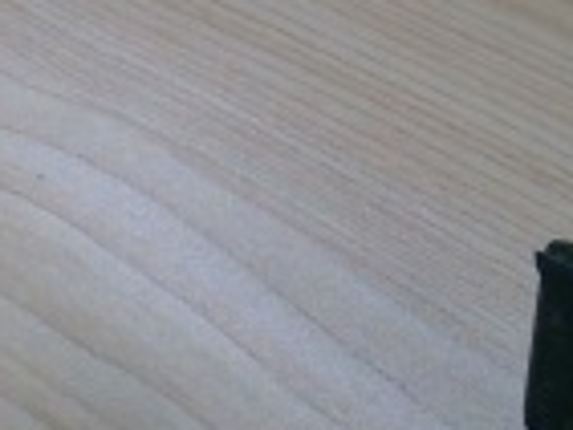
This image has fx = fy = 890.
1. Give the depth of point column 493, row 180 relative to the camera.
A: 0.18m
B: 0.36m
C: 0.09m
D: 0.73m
A
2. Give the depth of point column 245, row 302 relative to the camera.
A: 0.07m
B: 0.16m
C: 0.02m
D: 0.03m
B
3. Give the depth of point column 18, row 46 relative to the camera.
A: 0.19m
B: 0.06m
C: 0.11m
A
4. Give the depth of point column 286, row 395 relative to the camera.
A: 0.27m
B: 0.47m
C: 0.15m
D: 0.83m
C
